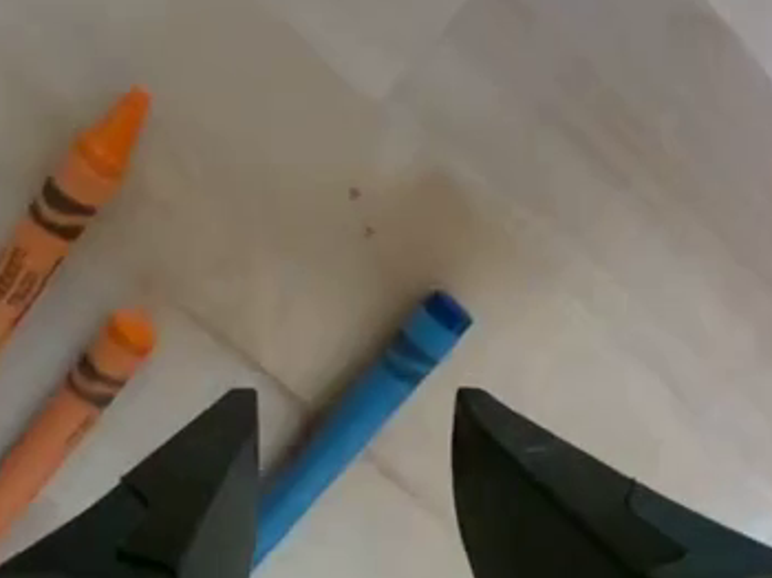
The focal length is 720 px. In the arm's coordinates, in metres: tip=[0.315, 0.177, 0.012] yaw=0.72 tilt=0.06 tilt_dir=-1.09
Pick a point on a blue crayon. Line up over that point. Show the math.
Blue crayon: pixel (435, 325)
Where the gripper would land: (366, 394)
Error right in the image ≈ 0.010 m
Error up in the image ≈ 0.013 m
Image right, in the arm's axes = (cos(yaw), sin(yaw)) = (cos(0.72), sin(0.72)) = (0.752, 0.659)
Image up, in the arm's axes = (-sin(yaw), cos(yaw)) = (-0.659, 0.752)
Move = error right × image right + error up × image up = 0.010 × (0.752, 0.659) + 0.013 × (-0.659, 0.752) = (-0.001, 0.016) m
Target = tip + move = (0.315, 0.177) + (-0.001, 0.016) = (0.314, 0.193) m
Length of the move = √((-0.001)² + 0.016²) = 0.016 m
Lined up before moving (within 0.02 m)? 0.016 < 0.02, so yes
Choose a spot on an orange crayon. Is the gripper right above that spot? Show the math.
Orange crayon: pixel (82, 182)
Where the gripper would land: (366, 394)
Error right in the image ≈ -0.043 m
Error up in the image ≈ 0.036 m
Image right, in the arm's axes = (cos(yaw), sin(yaw)) = (cos(0.72), sin(0.72)) = (0.752, 0.659)
Image up, in the arm's axes = (-sin(yaw), cos(yaw)) = (-0.659, 0.752)
Move = error right × image right + error up × image up = -0.043 × (0.752, 0.659) + 0.036 × (-0.659, 0.752) = (-0.056, -0.001) m
Target = tip + move = (0.315, 0.177) + (-0.056, -0.001) = (0.259, 0.176) m
Length of the move = √((-0.056)² + (-0.001)²) = 0.056 m
Lined up (within 0.02 m)? 0.056 ≥ 0.02, so no
